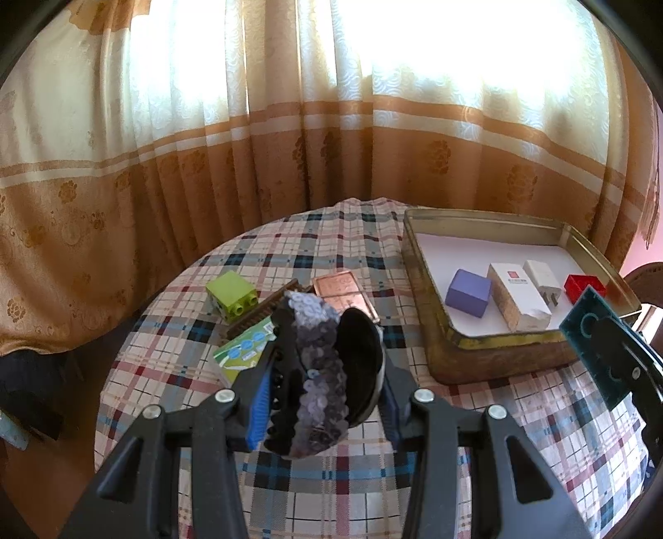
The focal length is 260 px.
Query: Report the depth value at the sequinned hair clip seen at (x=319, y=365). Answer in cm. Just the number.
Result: 9.7
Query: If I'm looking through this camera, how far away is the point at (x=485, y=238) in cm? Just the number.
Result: 28.9
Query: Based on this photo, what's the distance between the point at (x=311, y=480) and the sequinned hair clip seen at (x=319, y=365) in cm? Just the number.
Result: 8.4
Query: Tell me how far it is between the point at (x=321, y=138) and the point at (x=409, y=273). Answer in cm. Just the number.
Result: 40.8
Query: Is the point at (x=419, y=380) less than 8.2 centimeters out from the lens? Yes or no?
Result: no
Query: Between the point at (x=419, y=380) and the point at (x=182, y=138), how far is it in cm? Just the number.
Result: 87.3
